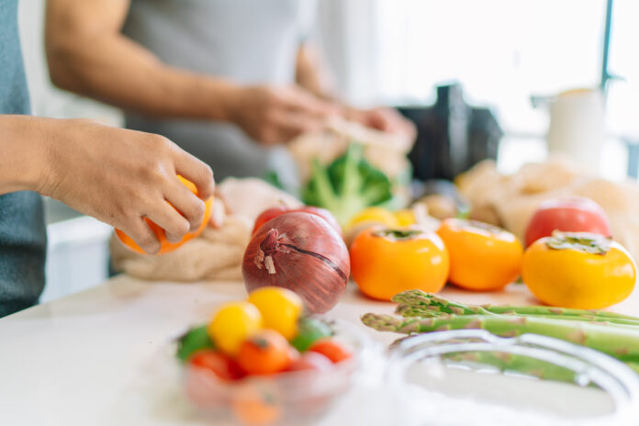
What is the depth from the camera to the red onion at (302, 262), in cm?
46.0
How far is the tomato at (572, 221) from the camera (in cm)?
57.0
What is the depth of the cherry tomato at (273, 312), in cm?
34.4
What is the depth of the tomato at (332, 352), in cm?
33.8
